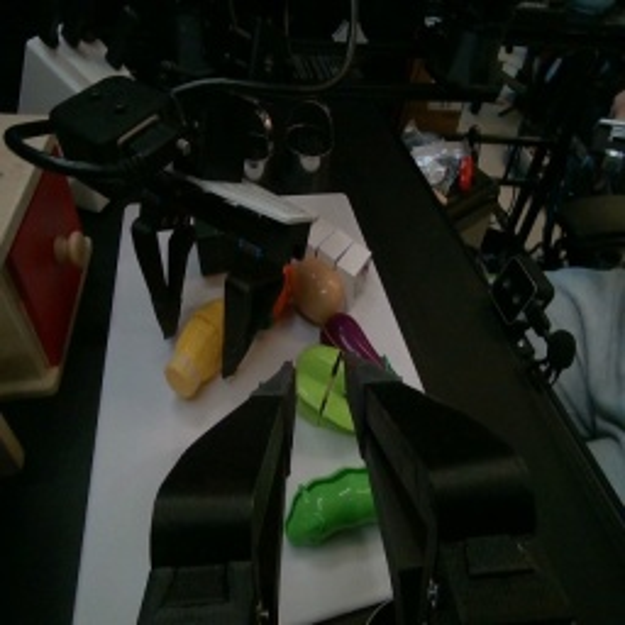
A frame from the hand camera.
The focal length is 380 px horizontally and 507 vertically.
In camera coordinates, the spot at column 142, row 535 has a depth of 26.2 centimetres.
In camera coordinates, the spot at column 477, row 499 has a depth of 7.1 centimetres.
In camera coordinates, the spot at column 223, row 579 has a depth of 6.8 centimetres.
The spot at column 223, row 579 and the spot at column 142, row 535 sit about 23.2 centimetres from each other.
